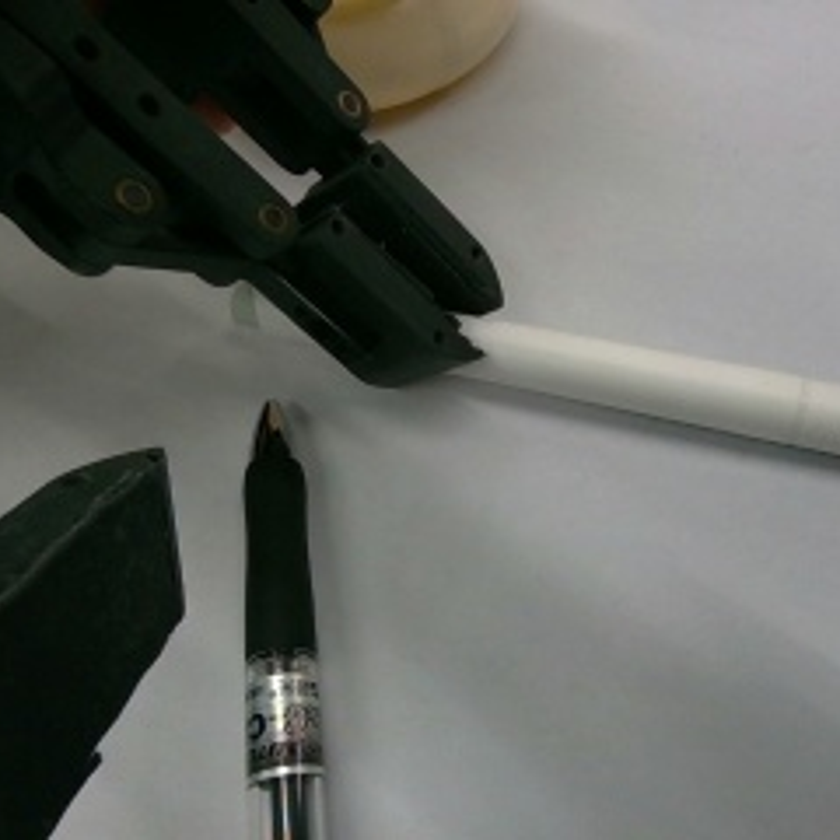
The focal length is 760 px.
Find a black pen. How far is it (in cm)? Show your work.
Location: (281, 691)
Opposite edges: (245, 623), (314, 620)
Apparent size = sqrt((314 - 245)**2 + (623 - 620)**2) = 69 px
Actual size ~ 1.1 cm
Distance from the camera = focal length * actual size / apparent size = 760 * 1.1 / 69 = 12.1 cm
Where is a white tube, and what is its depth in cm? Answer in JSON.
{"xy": [771, 407], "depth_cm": 14.0}
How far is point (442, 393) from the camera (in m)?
0.161
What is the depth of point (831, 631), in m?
0.125
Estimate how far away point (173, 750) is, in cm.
12.5
